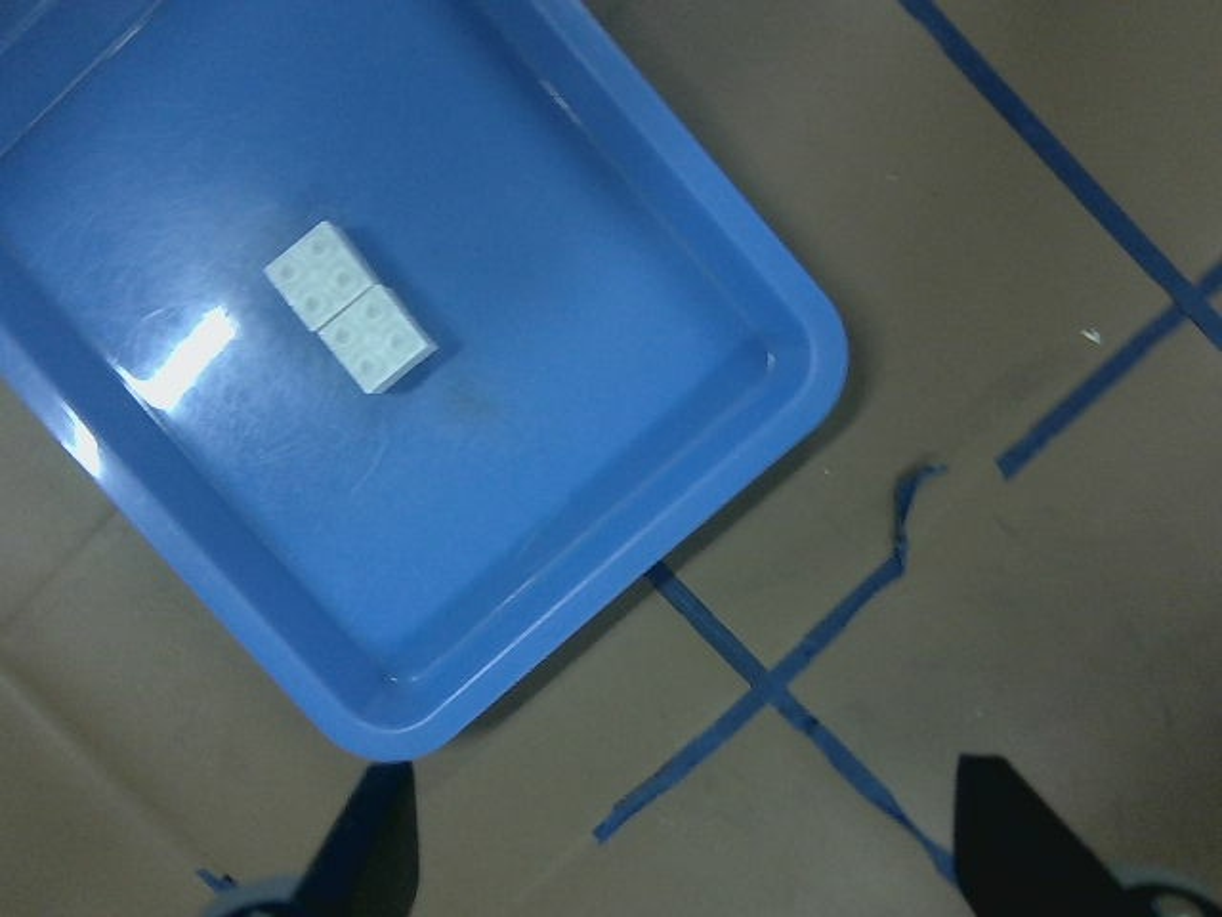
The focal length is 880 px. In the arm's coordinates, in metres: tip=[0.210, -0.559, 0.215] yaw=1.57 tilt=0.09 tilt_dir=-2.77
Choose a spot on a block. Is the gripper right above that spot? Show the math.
Block: pixel (375, 339)
Going straight down, the gripper lands at: (662, 589)
Offset right in the picture ≈ -0.114 m
Offset up in the picture ≈ 0.107 m
Picture right, in the arm's axes = (cos(yaw), sin(yaw)) = (cos(1.57), sin(1.57)) = (0.001, 1.000)
Picture up, in the arm's axes = (-sin(yaw), cos(yaw)) = (-1.000, 0.001)
Move = offset right × picture right + offset up × picture up = -0.114 × (0.001, 1.000) + 0.107 × (-1.000, 0.001) = (-0.107, -0.114) m
Goal = tip + move = (0.210, -0.559) + (-0.107, -0.114) = (0.103, -0.673) m
Length of the move = √((-0.107)² + (-0.114)²) = 0.156 m
Lined up (within 0.02 m)? 0.156 ≥ 0.02, so no
